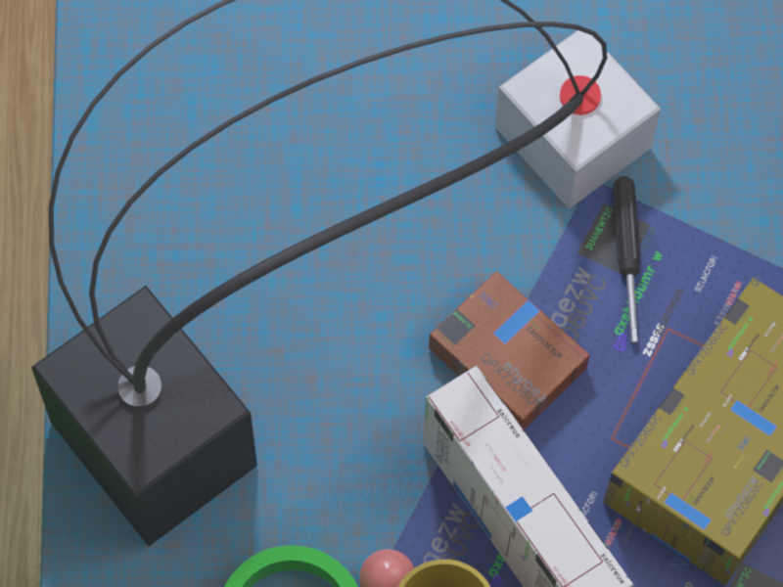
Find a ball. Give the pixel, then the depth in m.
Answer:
(385,569), 1.616 m

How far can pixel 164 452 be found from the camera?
1569mm

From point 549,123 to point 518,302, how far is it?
13.3cm

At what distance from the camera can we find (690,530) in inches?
63.30

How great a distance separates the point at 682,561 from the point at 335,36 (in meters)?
0.461

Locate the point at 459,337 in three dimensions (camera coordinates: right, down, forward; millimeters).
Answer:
(46, 30, 1688)

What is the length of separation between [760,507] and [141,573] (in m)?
0.412

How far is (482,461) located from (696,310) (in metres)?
0.230

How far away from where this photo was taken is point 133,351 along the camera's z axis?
159.4cm

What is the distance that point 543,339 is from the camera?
168.8 centimetres

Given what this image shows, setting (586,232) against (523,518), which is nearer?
(523,518)

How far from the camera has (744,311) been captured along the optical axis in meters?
1.657

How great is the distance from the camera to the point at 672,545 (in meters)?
1.653

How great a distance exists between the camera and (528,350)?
1685 millimetres

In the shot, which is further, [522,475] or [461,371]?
[461,371]

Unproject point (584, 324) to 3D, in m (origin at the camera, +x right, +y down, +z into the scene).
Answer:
(0.134, 0.021, 1.723)

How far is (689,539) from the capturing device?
5.324 feet

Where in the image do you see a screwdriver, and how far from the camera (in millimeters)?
[627, 242], 1731 millimeters

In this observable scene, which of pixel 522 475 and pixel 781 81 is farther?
pixel 781 81
